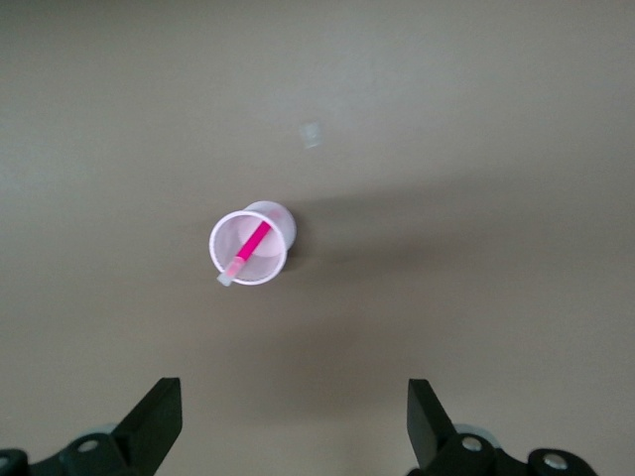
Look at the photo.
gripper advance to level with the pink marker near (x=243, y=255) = 11.9 inches
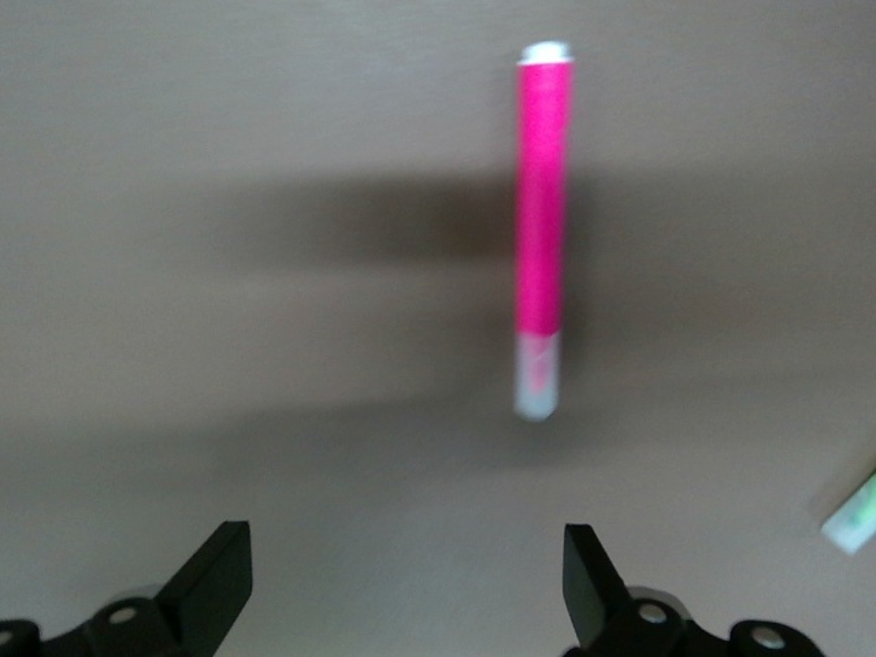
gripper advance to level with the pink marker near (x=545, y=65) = 0.4 inches
